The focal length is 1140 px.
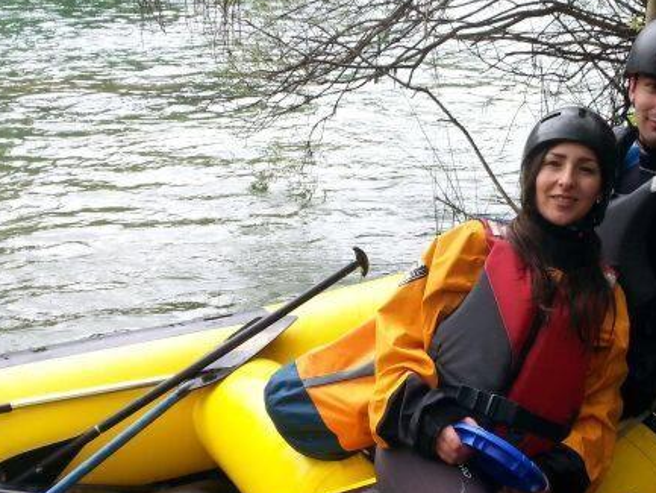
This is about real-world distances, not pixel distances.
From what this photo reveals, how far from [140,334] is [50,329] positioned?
2.49m

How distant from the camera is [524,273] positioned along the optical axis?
2.53 meters

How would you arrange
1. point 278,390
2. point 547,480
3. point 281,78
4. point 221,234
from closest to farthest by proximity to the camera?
point 547,480, point 278,390, point 281,78, point 221,234

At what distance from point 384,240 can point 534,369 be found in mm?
4675

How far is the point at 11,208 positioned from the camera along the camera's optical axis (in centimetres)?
797

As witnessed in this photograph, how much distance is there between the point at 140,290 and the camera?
6.53 meters

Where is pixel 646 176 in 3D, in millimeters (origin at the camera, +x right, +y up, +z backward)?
(790, 174, -2791)

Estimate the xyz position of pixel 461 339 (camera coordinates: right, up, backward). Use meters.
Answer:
(0.30, -0.21, -2.56)

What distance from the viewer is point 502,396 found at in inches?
98.2

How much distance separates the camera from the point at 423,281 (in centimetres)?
267

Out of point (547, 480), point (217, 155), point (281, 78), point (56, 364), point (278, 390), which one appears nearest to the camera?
point (547, 480)

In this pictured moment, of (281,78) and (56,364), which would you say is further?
(281,78)

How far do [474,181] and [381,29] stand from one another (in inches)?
109

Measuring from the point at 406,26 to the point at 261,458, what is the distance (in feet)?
9.63

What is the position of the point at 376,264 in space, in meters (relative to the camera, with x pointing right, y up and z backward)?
(0.29, -0.11, -6.77)

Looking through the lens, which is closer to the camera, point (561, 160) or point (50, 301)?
point (561, 160)

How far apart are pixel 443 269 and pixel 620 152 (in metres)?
0.55

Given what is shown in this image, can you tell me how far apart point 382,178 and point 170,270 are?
2058mm

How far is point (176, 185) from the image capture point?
8364mm

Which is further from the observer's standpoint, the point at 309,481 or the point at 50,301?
the point at 50,301

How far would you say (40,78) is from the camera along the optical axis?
37.9 feet

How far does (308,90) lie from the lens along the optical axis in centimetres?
948

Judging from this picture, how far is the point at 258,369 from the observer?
3.38 metres
